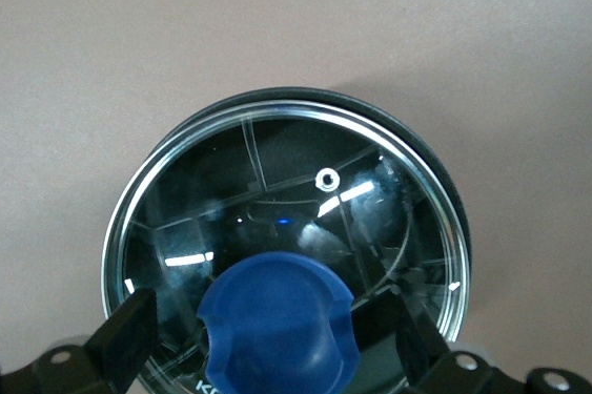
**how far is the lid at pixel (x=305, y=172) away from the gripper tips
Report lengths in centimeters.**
6.7

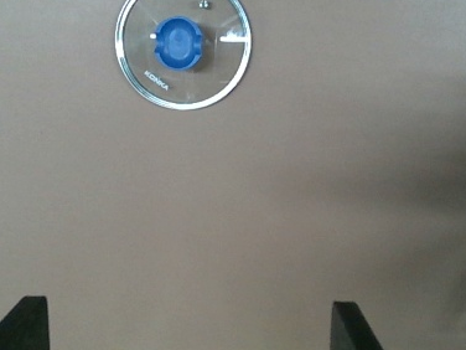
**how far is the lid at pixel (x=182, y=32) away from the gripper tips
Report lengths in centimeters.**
43.6

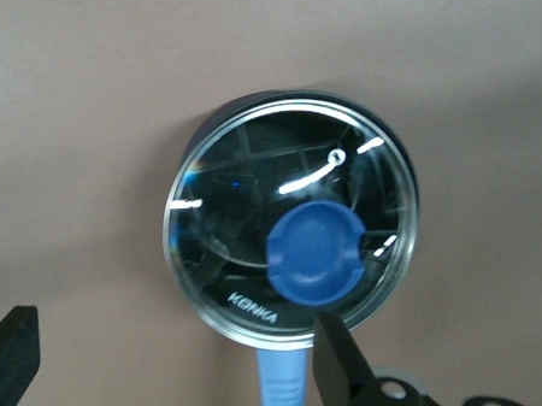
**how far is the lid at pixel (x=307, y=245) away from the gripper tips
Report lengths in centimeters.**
12.3

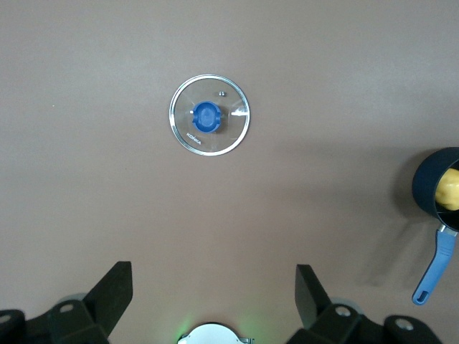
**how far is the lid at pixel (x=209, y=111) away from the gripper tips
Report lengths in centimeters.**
42.1

